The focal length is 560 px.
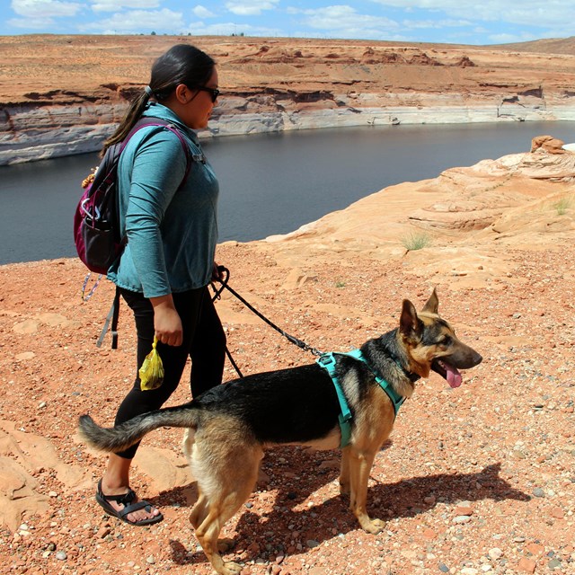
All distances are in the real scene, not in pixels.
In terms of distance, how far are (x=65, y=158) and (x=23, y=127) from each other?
4213 mm

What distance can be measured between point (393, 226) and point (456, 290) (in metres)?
6.20

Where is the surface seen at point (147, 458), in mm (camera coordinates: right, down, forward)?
(-952, 1166, 3820)

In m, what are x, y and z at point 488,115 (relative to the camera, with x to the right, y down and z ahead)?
(26.68, -22.86, 74.50)

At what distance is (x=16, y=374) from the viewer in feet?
16.3

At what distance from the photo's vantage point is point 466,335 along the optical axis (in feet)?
18.6

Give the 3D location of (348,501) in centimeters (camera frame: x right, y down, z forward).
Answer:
(38, 135, 352)

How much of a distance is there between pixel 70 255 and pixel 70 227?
17.4 ft

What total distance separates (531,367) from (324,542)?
2.68m

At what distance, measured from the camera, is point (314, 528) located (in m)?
3.29

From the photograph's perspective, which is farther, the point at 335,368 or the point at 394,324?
the point at 394,324

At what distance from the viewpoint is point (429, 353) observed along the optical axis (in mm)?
3227

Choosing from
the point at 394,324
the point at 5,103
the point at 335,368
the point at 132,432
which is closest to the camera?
the point at 132,432

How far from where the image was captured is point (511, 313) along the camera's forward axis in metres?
6.18

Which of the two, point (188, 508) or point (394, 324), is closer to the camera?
point (188, 508)

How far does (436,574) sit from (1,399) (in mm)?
3532

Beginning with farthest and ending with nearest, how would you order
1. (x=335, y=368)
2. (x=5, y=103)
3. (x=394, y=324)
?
(x=5, y=103) → (x=394, y=324) → (x=335, y=368)

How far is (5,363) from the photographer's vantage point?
5152mm

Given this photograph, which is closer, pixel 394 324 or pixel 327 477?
pixel 327 477

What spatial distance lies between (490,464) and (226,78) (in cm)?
7781

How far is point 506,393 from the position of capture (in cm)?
457

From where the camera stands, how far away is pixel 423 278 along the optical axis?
7.43 meters

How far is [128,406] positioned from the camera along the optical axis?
9.89 feet
